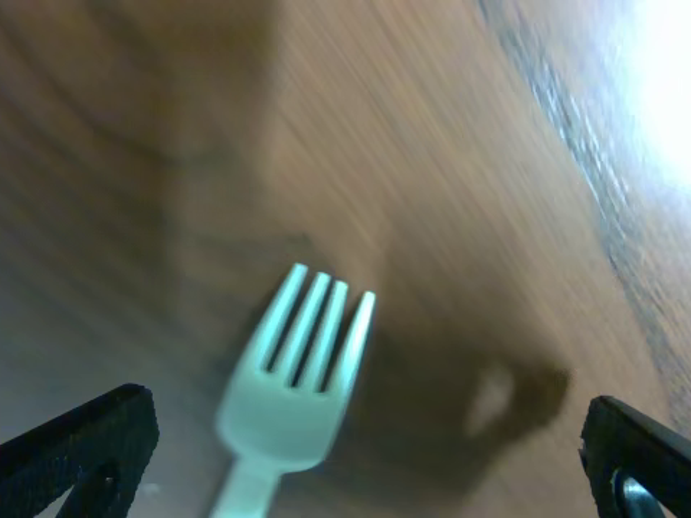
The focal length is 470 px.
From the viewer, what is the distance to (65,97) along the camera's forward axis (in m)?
0.09

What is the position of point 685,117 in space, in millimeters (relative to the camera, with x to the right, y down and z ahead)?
(55, -23, 72)

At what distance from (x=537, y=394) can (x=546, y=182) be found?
4.8 cm

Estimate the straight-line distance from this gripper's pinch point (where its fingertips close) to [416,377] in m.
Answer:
0.02

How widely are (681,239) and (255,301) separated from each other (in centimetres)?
8.3

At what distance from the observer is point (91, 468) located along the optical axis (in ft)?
0.25

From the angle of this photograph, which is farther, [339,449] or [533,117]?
[339,449]

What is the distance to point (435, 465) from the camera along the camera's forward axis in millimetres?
114

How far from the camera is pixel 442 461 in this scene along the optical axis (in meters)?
0.11

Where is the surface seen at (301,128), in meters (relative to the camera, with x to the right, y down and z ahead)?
(-0.008, -0.023, 0.084)

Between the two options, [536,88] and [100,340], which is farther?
[100,340]

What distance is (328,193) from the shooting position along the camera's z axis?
88 millimetres

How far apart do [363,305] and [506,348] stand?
31 millimetres

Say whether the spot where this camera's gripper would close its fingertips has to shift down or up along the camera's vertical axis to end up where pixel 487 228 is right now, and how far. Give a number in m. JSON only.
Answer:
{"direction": "up", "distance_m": 0.040}

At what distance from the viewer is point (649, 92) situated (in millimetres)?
71

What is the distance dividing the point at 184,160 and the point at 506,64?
6.0cm

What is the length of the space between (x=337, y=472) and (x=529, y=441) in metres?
0.05

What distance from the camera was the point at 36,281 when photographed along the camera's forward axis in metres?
0.11

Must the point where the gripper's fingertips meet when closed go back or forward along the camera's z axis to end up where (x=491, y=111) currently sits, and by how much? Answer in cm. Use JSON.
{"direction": "back", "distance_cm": 1.8}

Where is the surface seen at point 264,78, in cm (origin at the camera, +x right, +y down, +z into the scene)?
(-1.4, -3.1, 8.1)

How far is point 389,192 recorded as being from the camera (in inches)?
3.38

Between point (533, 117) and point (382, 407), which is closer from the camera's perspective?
point (533, 117)

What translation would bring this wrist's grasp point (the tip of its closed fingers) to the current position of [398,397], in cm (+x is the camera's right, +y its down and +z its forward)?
(0.8, -0.3, 1.2)

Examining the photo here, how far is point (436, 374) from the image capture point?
102 mm
